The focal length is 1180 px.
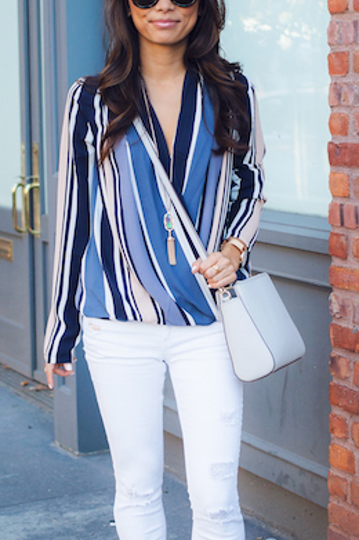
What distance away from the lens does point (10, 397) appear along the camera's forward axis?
6.36m

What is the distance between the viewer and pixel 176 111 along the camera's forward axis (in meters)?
2.95

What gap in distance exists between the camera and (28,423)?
19.2 feet

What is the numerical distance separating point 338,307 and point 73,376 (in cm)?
191

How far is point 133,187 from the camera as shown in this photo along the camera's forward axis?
113 inches

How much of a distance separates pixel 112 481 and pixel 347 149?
2.08m

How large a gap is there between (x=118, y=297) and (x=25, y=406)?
3.38 m

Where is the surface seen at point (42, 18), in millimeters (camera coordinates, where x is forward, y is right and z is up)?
(5417, -636, 1164)

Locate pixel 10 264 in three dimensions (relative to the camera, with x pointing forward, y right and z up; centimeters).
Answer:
(685, -98, 3)

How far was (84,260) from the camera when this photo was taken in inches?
118

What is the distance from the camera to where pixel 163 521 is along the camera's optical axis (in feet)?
10.1

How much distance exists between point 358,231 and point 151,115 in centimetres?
81

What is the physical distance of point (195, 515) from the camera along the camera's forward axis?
9.83 ft

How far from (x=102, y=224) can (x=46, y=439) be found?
280cm

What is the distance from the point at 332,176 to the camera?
3.51 meters

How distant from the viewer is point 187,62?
3002mm

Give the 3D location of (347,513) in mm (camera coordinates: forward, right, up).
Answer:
(3563, 502, -726)

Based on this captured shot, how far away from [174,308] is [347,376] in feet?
2.85

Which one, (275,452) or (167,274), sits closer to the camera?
(167,274)
